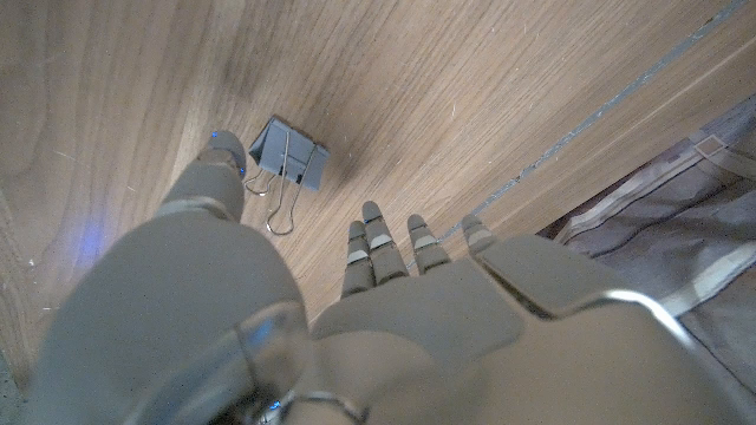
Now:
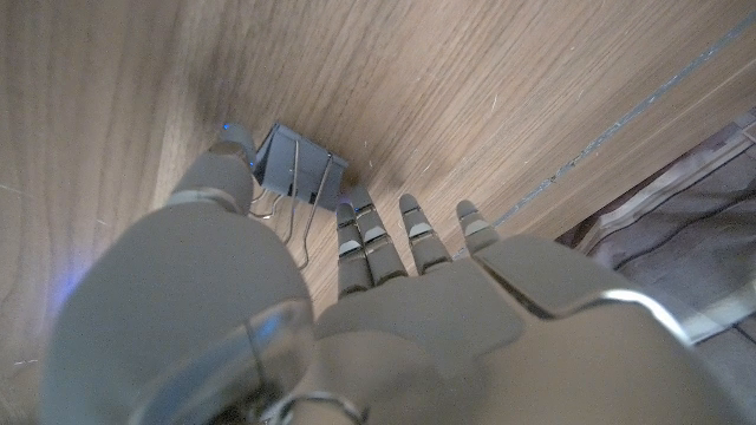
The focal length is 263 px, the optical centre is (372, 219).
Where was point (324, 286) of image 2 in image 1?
[312, 264]
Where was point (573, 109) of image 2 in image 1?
[526, 118]
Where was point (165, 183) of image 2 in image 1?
[182, 160]
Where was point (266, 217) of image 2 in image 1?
[262, 195]
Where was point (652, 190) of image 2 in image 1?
[617, 196]
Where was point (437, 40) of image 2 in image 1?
[400, 60]
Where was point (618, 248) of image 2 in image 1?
[584, 247]
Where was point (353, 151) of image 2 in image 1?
[335, 144]
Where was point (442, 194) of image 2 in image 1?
[415, 186]
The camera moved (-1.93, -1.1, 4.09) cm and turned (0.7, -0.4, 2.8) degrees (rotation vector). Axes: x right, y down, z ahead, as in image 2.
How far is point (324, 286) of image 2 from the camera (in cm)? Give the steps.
Match in image 1: (312, 264)
Lens distortion: small
Without the rotation = (312, 264) rotated by (-0.7, 0.4, -2.8) degrees = (316, 270)
Parallax in y = 270 − 286 = -16 px
Pixels from centre = 270 − 219 = 51 px
Depth = (focal length × move down − pixels from centre × move ahead) / parallax = (263 × (-1.1) − 51 × 4.09) / (-16) = (-289.3 − 208.59) / (-16) = -497.89 / (-16) = 31.1 cm
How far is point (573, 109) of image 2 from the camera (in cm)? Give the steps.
Match in image 1: (526, 118)
Lens distortion: small, but non-square pixels can throw off triangulation
Estimated depth ≈ 22.6 cm
